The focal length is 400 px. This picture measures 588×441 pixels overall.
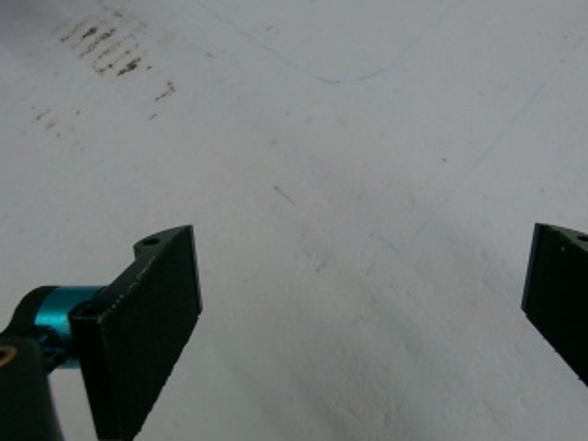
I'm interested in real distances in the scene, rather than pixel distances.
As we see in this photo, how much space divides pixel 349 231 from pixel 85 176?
0.137 metres

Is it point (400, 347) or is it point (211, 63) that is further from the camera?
point (211, 63)

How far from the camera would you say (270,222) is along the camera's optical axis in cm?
18.5

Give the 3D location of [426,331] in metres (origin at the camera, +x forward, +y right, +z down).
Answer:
(0.156, 0.053, 0.044)

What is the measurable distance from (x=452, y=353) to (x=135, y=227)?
150 millimetres

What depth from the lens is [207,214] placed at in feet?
0.628

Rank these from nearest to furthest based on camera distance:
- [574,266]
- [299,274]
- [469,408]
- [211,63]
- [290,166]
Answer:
[574,266] → [469,408] → [299,274] → [290,166] → [211,63]

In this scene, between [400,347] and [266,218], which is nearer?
[400,347]

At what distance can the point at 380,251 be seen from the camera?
0.567ft

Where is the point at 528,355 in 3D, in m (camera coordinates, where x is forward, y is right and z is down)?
(0.148, 0.090, 0.052)

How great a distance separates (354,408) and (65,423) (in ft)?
0.363

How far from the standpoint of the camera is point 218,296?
17.3 cm

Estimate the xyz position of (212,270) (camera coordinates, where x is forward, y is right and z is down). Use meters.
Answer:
(0.178, -0.035, 0.022)

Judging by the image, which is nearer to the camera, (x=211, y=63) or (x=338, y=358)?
(x=338, y=358)

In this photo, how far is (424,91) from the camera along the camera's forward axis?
209 millimetres

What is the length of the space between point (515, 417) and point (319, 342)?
0.076 metres

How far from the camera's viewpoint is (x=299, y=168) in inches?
7.74

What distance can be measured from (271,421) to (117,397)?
9.6cm

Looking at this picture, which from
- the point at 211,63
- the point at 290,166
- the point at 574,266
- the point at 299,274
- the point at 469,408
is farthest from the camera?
the point at 211,63

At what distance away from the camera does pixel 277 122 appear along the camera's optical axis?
21.1cm

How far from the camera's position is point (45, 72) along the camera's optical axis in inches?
9.74

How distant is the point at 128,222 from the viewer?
194 mm
